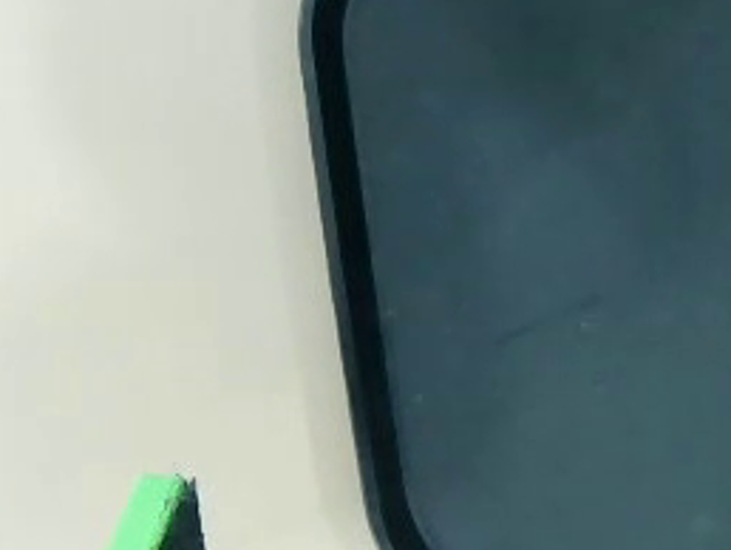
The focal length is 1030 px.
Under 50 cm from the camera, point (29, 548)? Yep.
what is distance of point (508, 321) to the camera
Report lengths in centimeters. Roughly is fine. 34
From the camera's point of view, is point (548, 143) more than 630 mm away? Nope.
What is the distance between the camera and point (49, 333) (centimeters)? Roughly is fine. 34
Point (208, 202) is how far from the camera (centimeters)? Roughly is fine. 34
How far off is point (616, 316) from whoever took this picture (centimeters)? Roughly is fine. 34
